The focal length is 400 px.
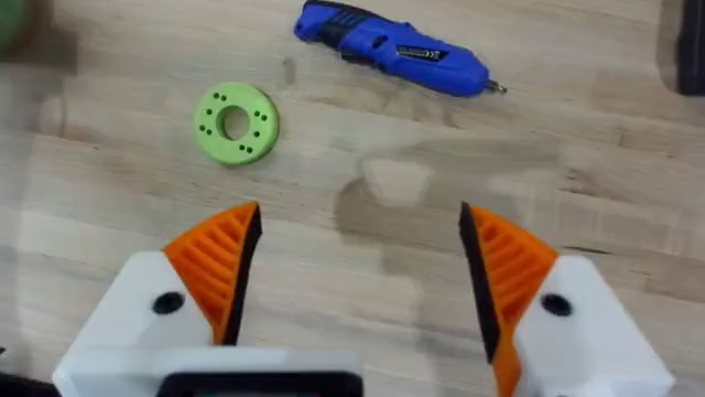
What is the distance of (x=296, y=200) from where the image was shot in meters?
0.455

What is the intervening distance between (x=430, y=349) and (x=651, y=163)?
1.029ft

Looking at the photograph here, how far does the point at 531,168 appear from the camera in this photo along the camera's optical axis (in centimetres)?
43.9

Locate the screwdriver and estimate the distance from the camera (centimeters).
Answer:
(392, 46), 40.1 centimeters

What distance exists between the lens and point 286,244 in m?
0.458

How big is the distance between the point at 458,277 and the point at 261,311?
0.227m

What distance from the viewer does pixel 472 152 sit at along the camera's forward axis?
17.39 inches

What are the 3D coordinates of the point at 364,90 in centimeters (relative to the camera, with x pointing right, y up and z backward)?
(0.8, 11.3, -44.5)

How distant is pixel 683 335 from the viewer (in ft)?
1.438

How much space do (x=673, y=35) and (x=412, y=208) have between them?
330mm

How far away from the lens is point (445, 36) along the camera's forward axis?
43.8cm

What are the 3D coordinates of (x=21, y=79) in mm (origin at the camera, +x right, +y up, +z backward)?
(-388, 131, -466)

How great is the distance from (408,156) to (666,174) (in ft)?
0.910

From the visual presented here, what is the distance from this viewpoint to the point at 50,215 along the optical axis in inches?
18.57

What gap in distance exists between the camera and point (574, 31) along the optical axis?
430 millimetres
